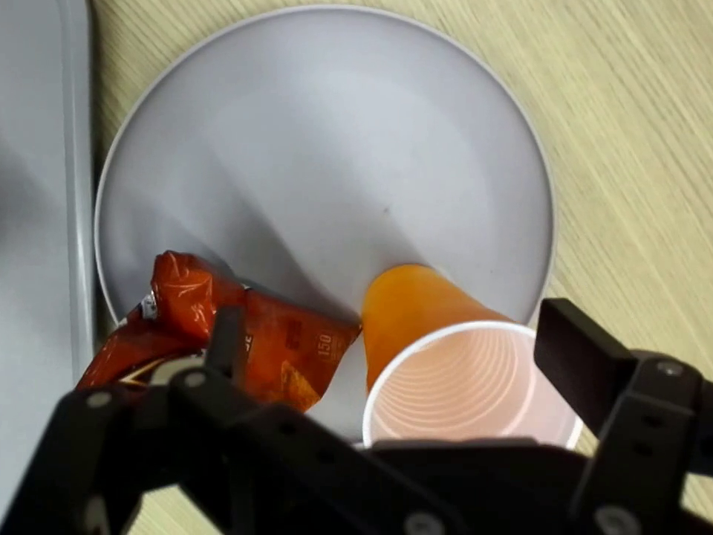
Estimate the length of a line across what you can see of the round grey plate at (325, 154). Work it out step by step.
Physical size: about 24.3 cm
Edges: (107, 161), (544, 165)
Apparent size = sqrt((544 - 107)^2 + (165 - 161)^2) = 437 px
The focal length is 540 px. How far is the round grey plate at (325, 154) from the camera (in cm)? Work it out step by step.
Distance = focal length * physical size / apparent size = 540 * 24.3 / 437 = 30.0 cm
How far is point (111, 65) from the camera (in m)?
0.300
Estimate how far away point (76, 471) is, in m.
0.086
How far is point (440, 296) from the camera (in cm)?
25.8
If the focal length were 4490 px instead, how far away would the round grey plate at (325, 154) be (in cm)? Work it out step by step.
Distance = focal length * physical size / apparent size = 4490 * 24.3 / 437 = 249.7 cm
